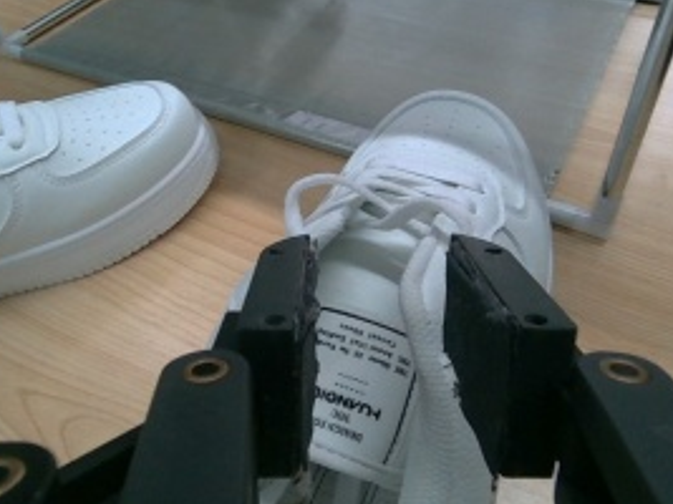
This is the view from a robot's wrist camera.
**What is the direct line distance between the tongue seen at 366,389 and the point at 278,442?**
About 3.6 in.

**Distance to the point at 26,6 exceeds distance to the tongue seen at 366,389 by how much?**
About 13.8 in.

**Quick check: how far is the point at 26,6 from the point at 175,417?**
About 23.2 in.

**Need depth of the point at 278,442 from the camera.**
About 2.9 in.

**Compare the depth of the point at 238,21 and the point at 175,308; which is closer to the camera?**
The point at 175,308.

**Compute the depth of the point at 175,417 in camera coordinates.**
About 2.4 in.

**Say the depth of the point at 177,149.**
About 11.3 in.

